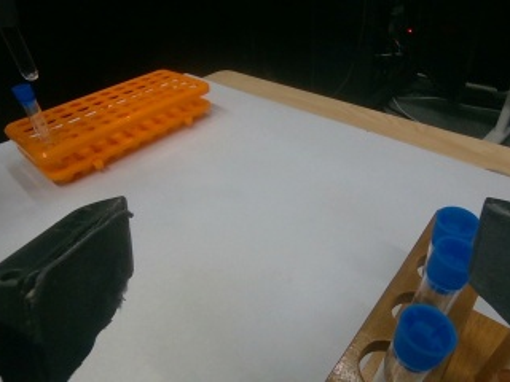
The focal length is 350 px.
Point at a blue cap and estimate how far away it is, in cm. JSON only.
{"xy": [424, 338], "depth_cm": 10.4}
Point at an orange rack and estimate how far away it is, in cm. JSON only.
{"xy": [109, 123], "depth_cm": 41.5}
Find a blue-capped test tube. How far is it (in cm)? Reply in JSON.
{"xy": [24, 93], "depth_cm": 33.9}
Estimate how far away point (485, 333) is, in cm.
21.1
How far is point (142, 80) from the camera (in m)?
0.533
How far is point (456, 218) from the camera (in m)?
0.141
